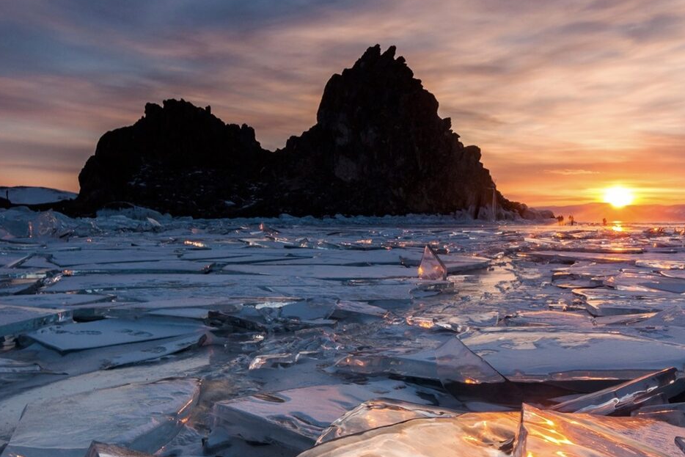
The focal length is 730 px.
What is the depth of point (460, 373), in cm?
208.6
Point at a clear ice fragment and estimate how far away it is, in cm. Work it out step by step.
Location: (99, 422)
Edge pixels: (1, 456), (197, 395)
Span in pixels = sqrt((197 - 1)**2 + (456 - 395)**2) = 205 px
True span ~ 47.7 cm
Depth = focal length * true span / span in pixels = 730 * 47.7 / 205 = 169.9 cm
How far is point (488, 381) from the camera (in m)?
2.06
